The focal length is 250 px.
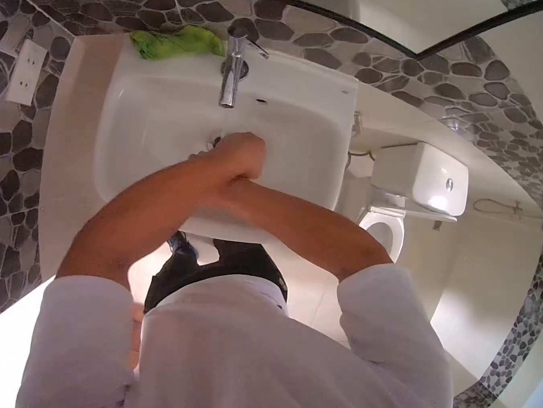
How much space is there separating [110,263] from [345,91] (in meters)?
0.487

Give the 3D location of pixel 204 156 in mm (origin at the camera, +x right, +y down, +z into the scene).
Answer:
(-96, -69, 343)

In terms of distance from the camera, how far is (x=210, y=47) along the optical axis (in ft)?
1.225

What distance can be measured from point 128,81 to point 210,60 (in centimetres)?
16.6

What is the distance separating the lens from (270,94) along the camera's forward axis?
0.446 metres

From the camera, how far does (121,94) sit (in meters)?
0.369

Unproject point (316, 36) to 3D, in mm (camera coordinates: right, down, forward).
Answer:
(83, -263, 321)

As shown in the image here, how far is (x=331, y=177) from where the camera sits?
0.475 m

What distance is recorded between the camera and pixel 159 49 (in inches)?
13.93

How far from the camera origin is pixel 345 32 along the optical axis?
288 mm

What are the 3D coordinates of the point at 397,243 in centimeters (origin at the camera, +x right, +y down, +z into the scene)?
(65.3, 20.4, 113.7)

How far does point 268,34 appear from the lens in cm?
34.2

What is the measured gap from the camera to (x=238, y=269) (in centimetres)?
68.2

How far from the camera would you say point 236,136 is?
38.8 cm
